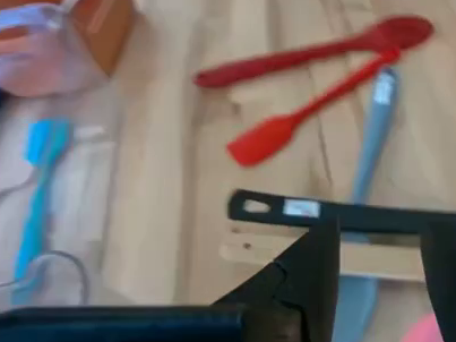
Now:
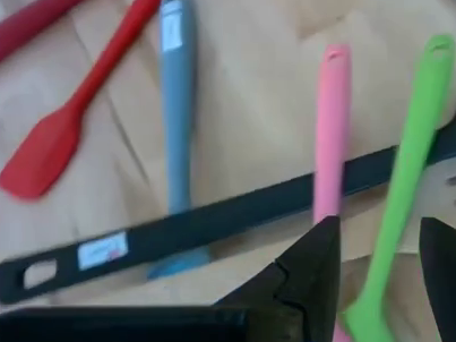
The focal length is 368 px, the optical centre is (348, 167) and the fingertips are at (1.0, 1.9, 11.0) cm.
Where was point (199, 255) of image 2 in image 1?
[361, 236]
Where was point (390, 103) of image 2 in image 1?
out of view
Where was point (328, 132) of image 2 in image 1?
out of view
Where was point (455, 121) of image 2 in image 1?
out of view
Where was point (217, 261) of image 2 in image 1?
[374, 245]
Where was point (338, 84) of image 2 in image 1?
out of view
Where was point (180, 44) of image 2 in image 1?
[388, 103]
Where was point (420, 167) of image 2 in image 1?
out of view
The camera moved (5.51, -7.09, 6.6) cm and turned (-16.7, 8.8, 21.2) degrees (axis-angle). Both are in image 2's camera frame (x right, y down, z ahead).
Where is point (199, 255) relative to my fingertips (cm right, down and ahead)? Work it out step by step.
Same point in image 1: (361, 236)
Lens distortion: small
Corrected for the turn = (361, 236) rotated by (16.7, -8.8, -21.2) degrees = (310, 131)
Parallax in y = 131 - 255 = -124 px
Pixels from centre = 131 - 167 = -36 px
Depth = (focal length * move down - pixels from centre * move ahead) / parallax = (368 * (-7.09) - (-36) * 6.6) / (-124) = (-2609.12 - (-237.6)) / (-124) = -2371.52 / (-124) = 19.1 cm
Right of the camera = (x - centre x) * depth / focal length = (199 - 348) * 19.1 / 368 = -7.7 cm
Down from the camera = (y - centre y) * depth / focal length = (255 - 167) * 19.1 / 368 = 4.6 cm
From the fingertips = (right, down, depth) - fingertips = (-7.7, 4.6, 19.1) - (1.0, 1.9, 11.0) = (-8.7, 2.7, 8.1) cm
Would the fingertips close on that exact spot? no
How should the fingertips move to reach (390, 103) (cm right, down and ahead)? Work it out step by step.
Same point in image 1: out of view, so can't triangulate
Depth ≈ 22.4 cm
Right of the camera = (x - centre x) * depth / focal length = (390 - 348) * 22.4 / 368 = 2.6 cm
Down from the camera = (y - centre y) * depth / focal length = (103 - 167) * 22.4 / 368 = -3.9 cm
From the fingertips = (right, down, depth) - fingertips = (2.6, -3.9, 22.4) - (1.0, 1.9, 11.0) = (1.6, -5.8, 11.4) cm
Would the fingertips close on that exact spot? no
